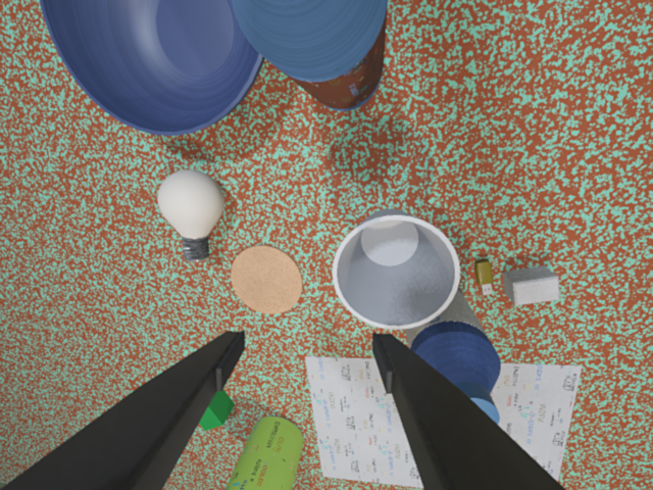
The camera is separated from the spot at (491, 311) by 294 mm.
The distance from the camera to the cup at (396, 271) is 282 mm.
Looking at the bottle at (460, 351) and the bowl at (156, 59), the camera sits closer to the bottle.
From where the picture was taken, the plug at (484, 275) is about 273 mm away.
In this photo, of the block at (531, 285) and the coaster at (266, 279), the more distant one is the coaster.
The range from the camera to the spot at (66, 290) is 386 mm.
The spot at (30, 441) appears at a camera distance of 519 mm.
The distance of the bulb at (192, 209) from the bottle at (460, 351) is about 243 mm.
